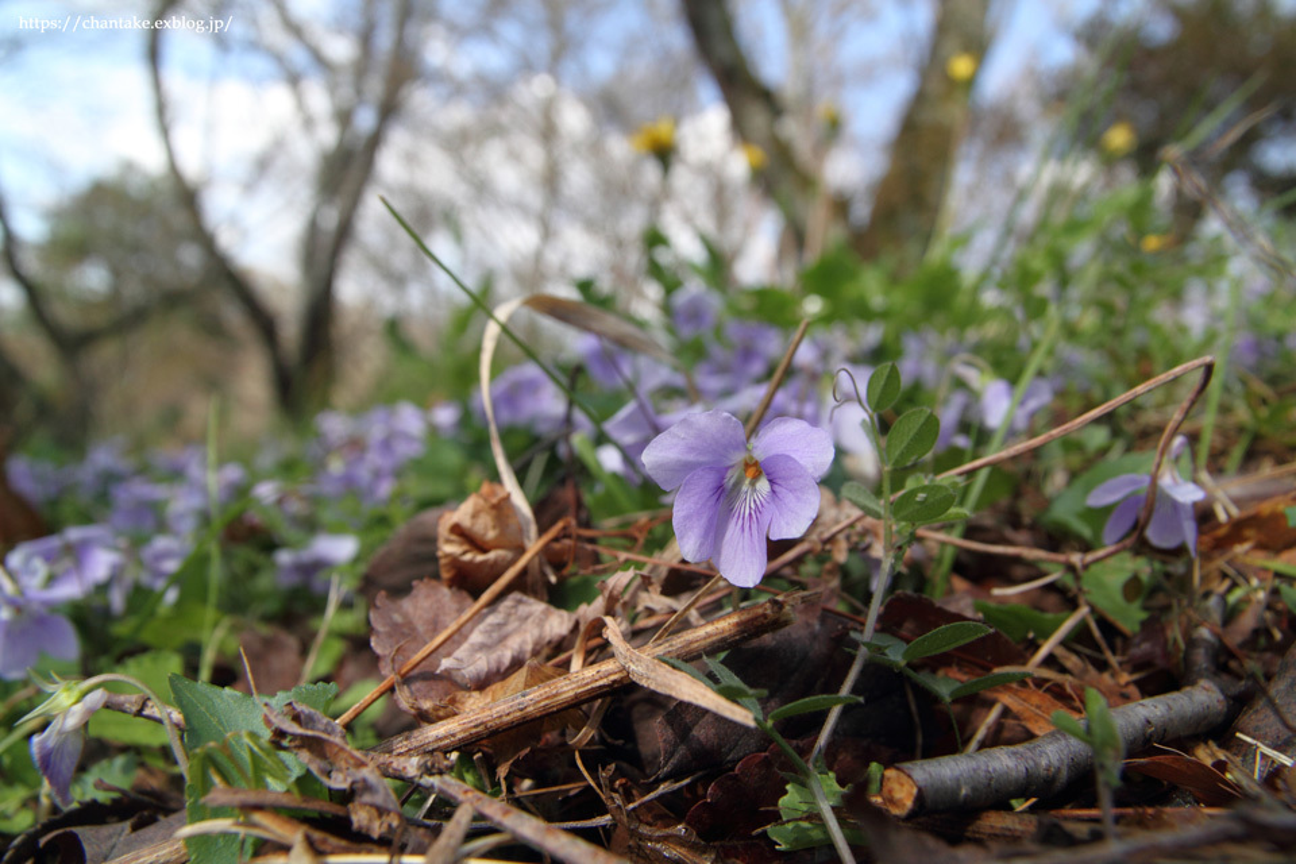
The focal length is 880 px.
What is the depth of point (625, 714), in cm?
11.5
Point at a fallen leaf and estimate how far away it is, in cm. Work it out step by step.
Position in the image: (671, 679)
Edge pixels: (604, 635), (753, 728)
Size in pixels = sqrt((753 - 604)**2 + (728 - 635)**2) = 176 px
Physical size ~ 1.9 cm
Depth = focal length * physical size / size in pixels = 880 * 1.9 / 176 = 9.5 cm
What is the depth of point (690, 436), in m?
0.100
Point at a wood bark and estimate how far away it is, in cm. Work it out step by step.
Position in the image: (1046, 756)
Edge pixels: (884, 802), (1230, 705)
Size in pixels = sqrt((1230 - 884)**2 + (802 - 705)**2) = 359 px
Physical size ~ 3.9 cm
Depth = focal length * physical size / size in pixels = 880 * 3.9 / 359 = 9.6 cm
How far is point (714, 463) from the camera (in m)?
0.104
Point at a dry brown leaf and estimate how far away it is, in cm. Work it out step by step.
Position in the image: (413, 636)
Edge pixels: (416, 582), (421, 718)
Size in pixels = sqrt((421 - 416)**2 + (718 - 582)**2) = 136 px
Physical size ~ 1.9 cm
Depth = focal length * physical size / size in pixels = 880 * 1.9 / 136 = 12.3 cm
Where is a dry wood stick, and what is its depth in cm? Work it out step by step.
Position in the image: (593, 679)
Edge pixels: (378, 752), (812, 594)
Size in pixels = sqrt((812 - 378)**2 + (752 - 594)**2) = 462 px
Physical size ~ 5.4 cm
Depth = focal length * physical size / size in pixels = 880 * 5.4 / 462 = 10.3 cm
